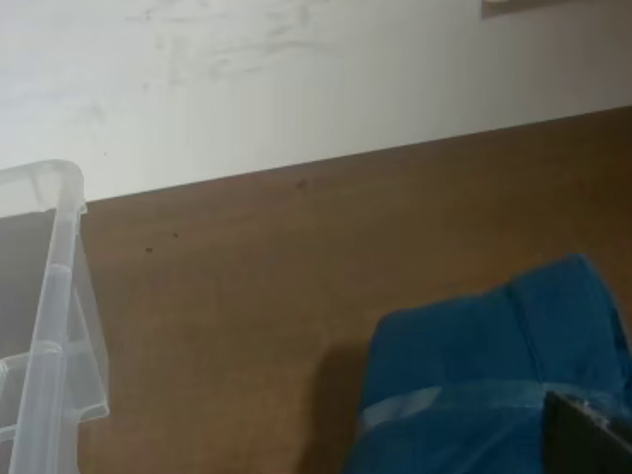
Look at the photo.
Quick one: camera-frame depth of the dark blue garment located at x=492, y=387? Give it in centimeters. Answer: 23.8 cm
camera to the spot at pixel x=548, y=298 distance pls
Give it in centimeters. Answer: 26.1 cm
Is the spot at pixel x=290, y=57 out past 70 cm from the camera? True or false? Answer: False
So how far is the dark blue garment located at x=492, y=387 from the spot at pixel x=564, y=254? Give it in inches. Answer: 9.6 in
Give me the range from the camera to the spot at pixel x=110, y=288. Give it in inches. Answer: 17.5 in
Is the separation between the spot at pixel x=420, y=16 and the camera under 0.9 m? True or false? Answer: True
